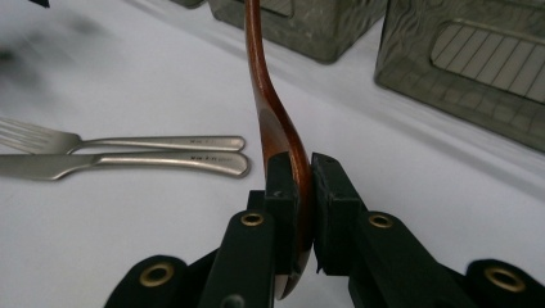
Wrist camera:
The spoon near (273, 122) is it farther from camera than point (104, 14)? nope
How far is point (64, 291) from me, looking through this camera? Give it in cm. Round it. 15 centimeters
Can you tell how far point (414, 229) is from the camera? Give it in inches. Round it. 6 inches
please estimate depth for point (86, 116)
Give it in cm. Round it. 23 centimeters
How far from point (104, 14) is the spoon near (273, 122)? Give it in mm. 336 millimeters
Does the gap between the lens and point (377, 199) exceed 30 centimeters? nope
